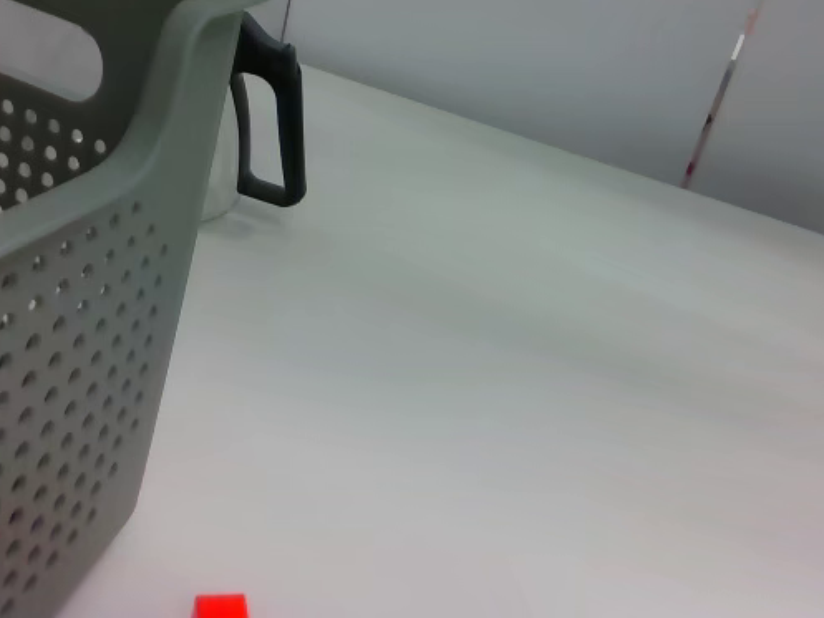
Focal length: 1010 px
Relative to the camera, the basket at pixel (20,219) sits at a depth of 204 millimetres.
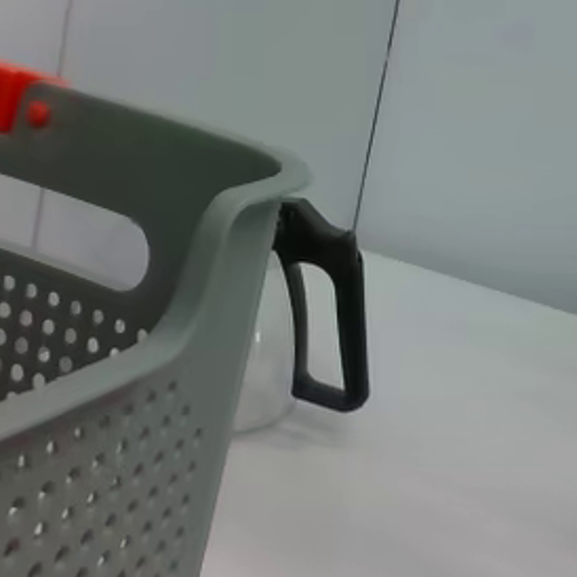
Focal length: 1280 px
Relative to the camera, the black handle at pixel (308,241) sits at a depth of 642 millimetres.
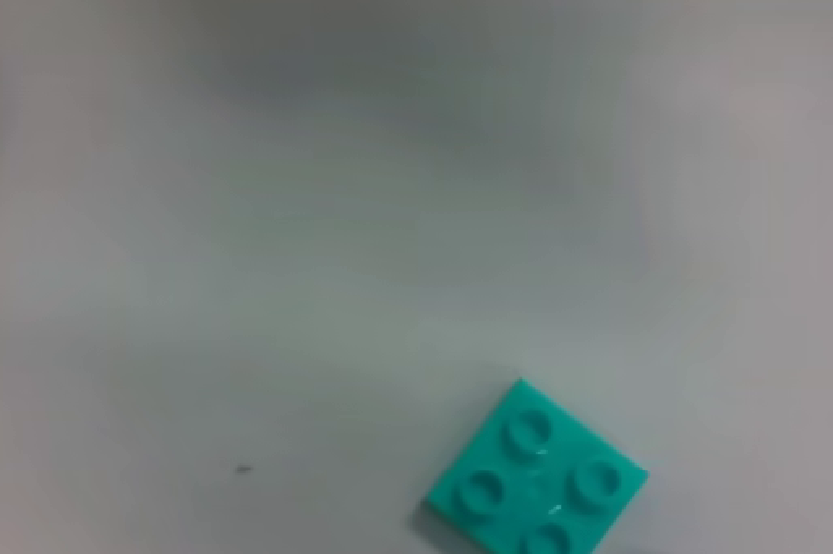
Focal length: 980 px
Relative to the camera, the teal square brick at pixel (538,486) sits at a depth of 190 millimetres.
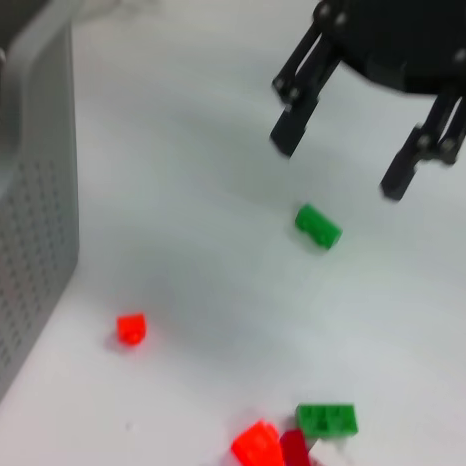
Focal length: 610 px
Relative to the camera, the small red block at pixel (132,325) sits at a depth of 341 millimetres.
